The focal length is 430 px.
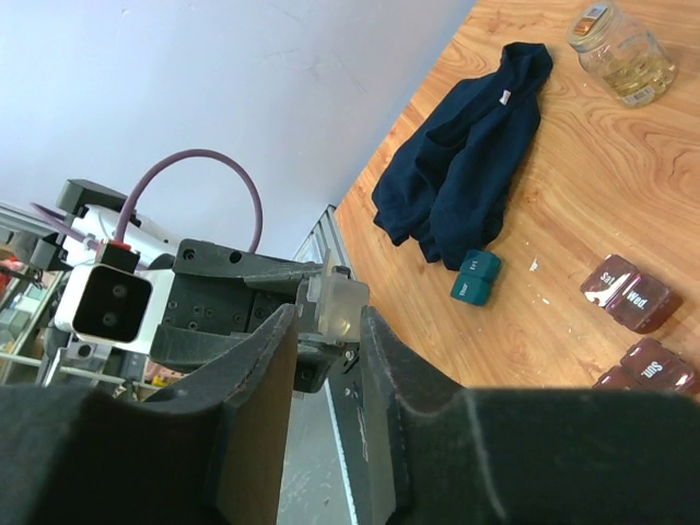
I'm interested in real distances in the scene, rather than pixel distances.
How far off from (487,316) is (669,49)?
298 mm

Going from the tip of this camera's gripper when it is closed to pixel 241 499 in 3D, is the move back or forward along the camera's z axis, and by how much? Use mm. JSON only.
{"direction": "back", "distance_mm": 78}

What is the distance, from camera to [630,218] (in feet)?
1.171

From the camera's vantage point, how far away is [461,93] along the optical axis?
1.794ft

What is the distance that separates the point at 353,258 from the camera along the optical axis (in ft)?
2.451

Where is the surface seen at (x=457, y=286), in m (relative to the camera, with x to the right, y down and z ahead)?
(0.122, 0.029, 0.468)

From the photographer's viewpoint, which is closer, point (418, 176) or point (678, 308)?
point (678, 308)

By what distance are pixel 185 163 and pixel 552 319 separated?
691 mm

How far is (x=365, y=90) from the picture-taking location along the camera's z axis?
2.608 ft

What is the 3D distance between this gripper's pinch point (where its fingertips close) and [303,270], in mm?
67

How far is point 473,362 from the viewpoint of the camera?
0.441 meters

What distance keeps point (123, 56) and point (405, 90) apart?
1.608 feet

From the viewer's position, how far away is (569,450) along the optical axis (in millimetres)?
31

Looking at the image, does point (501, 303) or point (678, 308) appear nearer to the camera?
point (678, 308)

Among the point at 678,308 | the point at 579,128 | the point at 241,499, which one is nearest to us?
the point at 241,499

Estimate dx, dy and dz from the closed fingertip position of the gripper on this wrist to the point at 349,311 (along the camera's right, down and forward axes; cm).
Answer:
(0.8, 0.3, 3.5)

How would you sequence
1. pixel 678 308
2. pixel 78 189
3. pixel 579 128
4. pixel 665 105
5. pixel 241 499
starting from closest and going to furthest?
pixel 241 499 → pixel 678 308 → pixel 665 105 → pixel 78 189 → pixel 579 128

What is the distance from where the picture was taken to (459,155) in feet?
1.587

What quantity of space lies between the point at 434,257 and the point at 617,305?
9.52 inches

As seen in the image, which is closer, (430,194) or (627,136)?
(627,136)

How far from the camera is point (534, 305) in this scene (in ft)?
1.327

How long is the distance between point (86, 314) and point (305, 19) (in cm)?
64.7

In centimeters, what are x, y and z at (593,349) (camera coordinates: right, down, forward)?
(20.0, 7.3, 34.2)

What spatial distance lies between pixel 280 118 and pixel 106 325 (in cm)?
62.7

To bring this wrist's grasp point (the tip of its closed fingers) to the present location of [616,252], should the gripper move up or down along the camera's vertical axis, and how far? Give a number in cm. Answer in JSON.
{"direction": "up", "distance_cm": 2.6}

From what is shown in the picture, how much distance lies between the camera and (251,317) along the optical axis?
261mm

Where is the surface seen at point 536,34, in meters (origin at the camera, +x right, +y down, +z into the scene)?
(0.248, -0.295, 0.550)
